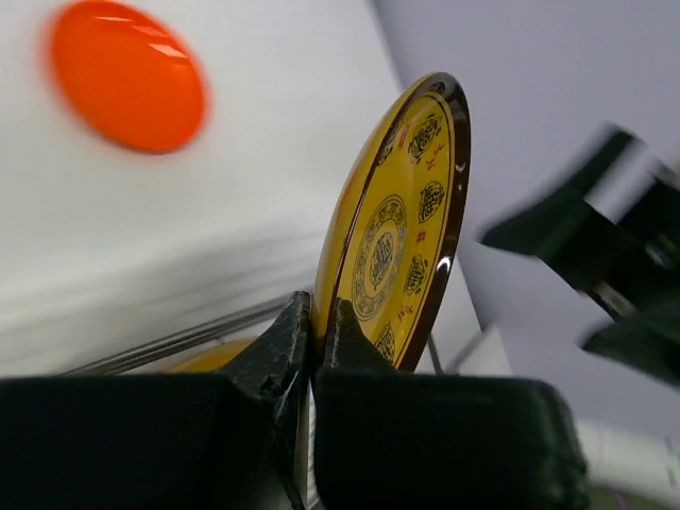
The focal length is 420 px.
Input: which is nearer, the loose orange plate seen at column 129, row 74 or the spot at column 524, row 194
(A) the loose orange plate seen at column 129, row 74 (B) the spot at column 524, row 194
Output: A
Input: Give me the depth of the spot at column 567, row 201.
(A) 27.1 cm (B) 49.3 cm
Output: A
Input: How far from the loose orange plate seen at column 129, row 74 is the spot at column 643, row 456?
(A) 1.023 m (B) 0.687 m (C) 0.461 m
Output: B
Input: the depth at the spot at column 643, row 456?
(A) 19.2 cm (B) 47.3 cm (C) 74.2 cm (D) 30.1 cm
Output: B
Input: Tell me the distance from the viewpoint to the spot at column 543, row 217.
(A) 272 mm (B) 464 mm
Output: A
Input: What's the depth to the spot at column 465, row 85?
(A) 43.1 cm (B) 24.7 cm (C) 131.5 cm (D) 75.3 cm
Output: D
